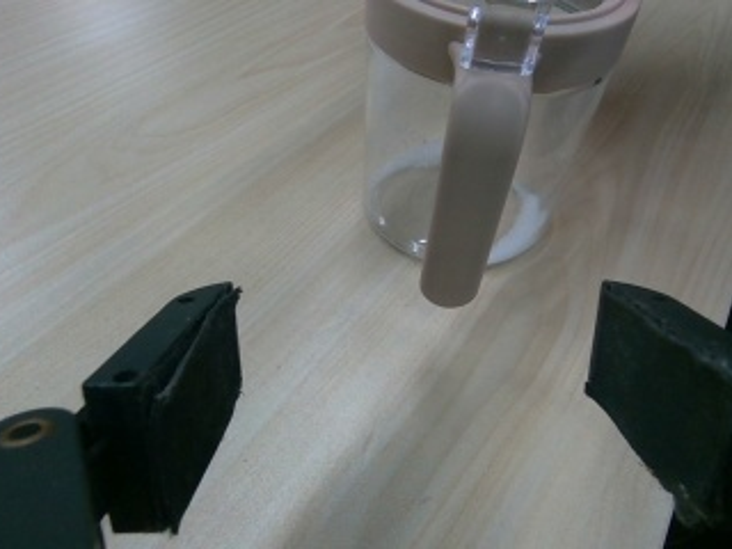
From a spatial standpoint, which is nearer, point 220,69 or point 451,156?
point 451,156

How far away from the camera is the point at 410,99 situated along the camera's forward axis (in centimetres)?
14.9

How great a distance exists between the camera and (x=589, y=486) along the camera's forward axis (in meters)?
0.14

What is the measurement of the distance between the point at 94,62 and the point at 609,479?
31.9cm

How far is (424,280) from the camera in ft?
0.50

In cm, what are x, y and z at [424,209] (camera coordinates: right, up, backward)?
(2.0, 2.3, -17.2)

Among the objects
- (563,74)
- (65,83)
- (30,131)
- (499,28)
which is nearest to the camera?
(499,28)

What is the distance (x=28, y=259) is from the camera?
0.621 ft

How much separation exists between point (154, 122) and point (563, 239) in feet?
0.66

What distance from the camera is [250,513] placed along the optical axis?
0.444 feet

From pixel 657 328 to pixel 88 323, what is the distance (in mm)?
171

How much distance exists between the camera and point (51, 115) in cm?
24.9

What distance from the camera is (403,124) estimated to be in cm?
15.7

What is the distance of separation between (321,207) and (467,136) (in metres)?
0.11

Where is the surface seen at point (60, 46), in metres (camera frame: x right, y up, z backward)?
(-0.179, 0.133, -0.293)

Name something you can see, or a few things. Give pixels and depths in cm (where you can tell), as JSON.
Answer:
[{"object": "tabletop", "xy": [122, 147], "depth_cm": 23.4}, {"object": "clear glass jar", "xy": [488, 147]}]

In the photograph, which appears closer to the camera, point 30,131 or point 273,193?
point 273,193

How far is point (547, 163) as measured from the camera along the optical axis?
0.534 feet
